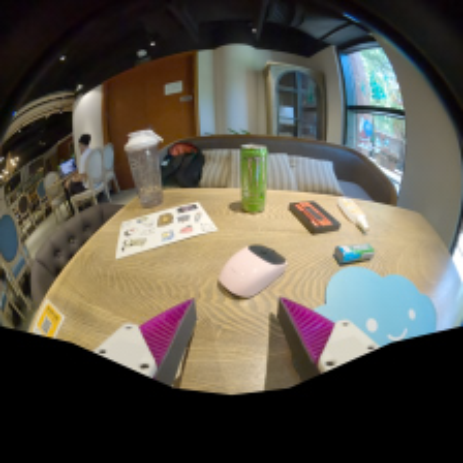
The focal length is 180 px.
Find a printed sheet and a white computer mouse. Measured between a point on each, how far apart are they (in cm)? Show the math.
Printed sheet: pixel (164, 226), depth ~ 38.3 cm
White computer mouse: pixel (251, 269), depth ~ 22.9 cm
Offset in the image plane ~ 18.5 cm
Depth offset = 38.3 - 22.9 = 15.4 cm
Straight-line distance = sqrt(offset in the image plane**2 + depth offset**2) = sqrt(18.5**2 + 15.4**2) = 24.1 cm
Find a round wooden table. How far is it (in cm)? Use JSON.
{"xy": [207, 311], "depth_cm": 21.0}
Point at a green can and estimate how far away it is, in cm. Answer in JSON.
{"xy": [253, 176], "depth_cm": 36.6}
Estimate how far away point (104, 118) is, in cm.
215.1
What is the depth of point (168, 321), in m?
0.107
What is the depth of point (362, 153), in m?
1.053
